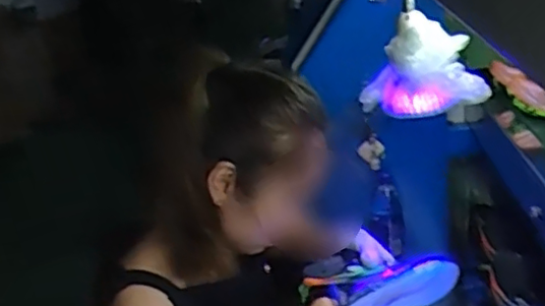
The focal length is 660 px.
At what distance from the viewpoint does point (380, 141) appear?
1.348 meters

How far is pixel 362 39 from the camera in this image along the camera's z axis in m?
1.324

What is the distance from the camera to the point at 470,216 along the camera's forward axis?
1461mm

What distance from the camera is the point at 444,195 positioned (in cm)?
147.2

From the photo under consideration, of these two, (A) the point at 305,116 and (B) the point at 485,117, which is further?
(B) the point at 485,117

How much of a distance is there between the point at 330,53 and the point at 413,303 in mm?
561

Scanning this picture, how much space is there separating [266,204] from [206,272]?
0.448 feet

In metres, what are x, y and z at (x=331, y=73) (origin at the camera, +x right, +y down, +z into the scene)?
(0.123, -0.164, 1.367)

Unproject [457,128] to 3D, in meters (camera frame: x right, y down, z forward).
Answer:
(0.386, -0.051, 1.375)

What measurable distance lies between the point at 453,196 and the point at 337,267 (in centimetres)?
54.4

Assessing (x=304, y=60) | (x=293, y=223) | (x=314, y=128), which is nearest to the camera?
(x=314, y=128)

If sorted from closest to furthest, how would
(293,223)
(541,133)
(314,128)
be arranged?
1. (314,128)
2. (293,223)
3. (541,133)

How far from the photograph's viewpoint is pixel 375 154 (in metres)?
1.363

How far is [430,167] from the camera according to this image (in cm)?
142.2

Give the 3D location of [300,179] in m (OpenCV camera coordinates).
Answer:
(0.036, 0.034, 0.851)

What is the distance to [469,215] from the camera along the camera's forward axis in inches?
57.55

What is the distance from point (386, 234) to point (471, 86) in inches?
26.15

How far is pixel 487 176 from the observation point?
1.406 m

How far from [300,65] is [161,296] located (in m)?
0.670

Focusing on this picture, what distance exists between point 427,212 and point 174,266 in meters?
0.742

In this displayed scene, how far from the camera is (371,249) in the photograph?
1024 millimetres

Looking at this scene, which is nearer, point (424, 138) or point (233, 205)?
point (233, 205)

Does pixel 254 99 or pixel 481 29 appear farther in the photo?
pixel 481 29
